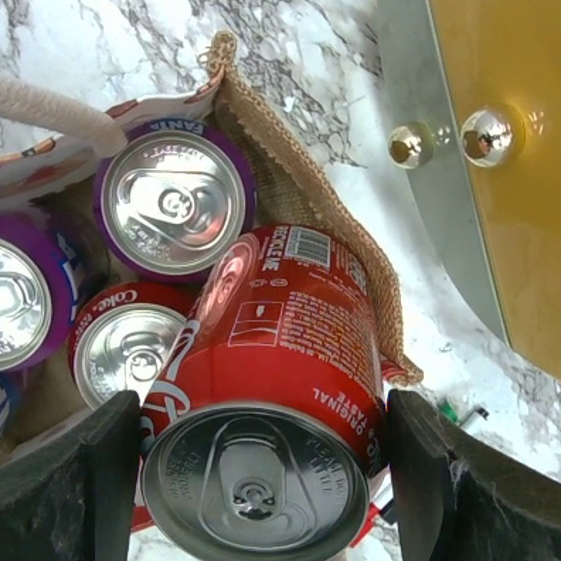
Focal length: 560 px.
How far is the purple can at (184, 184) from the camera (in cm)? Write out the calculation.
Physical size ~ 6.1 cm
Endpoints: (120, 259), (225, 138)
Size in the image = sqrt((225 - 120)**2 + (259 - 138)**2) = 160 px
Distance = focal length * physical size / size in the image = 560 * 6.1 / 160 = 21.4 cm
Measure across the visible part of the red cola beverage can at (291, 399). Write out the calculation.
Physical size ~ 5.6 cm
Endpoints: (148, 399), (381, 399)
Size in the image = 381 - 148 = 233 px
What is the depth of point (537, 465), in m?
0.41
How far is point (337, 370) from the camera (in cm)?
13.1
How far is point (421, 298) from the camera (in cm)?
36.2
